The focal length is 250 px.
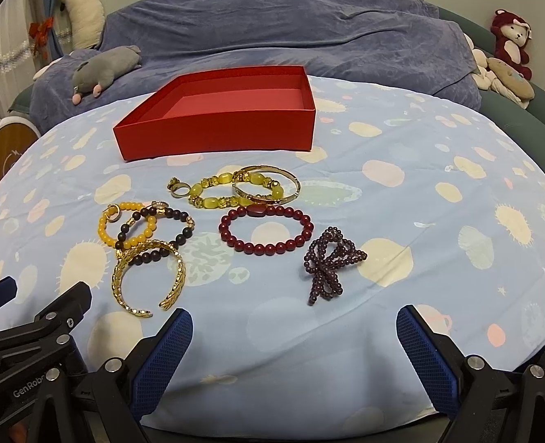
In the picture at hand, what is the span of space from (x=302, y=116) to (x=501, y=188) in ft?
0.91

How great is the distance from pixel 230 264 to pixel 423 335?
13.2 centimetres

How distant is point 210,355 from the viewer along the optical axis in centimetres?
13.0

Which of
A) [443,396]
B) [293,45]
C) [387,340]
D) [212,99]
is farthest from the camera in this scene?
[293,45]

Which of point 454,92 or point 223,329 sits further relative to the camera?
point 454,92

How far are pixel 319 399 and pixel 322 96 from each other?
0.44m

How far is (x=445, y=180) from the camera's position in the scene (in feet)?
0.79

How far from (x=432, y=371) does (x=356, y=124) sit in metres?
0.33

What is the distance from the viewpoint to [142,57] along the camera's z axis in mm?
1111

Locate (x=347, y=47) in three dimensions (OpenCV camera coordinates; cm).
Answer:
(35.0, -88.6, 102.1)

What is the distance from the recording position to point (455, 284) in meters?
0.15

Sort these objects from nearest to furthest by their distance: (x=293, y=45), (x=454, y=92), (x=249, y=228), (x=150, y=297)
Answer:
(x=150, y=297) < (x=249, y=228) < (x=454, y=92) < (x=293, y=45)

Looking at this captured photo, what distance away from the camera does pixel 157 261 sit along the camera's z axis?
179 millimetres

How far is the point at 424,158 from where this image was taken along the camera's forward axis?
269mm

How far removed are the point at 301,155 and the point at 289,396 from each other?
229 millimetres

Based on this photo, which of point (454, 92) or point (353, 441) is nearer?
point (353, 441)

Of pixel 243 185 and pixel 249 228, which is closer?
pixel 249 228

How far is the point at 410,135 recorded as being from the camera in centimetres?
31.3

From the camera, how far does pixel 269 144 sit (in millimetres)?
270

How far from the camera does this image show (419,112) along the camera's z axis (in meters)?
0.39

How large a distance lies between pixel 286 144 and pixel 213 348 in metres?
0.21

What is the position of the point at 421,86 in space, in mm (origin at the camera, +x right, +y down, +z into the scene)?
(609, -589, 829)

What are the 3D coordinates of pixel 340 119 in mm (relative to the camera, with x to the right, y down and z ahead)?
(96, -151, 340)
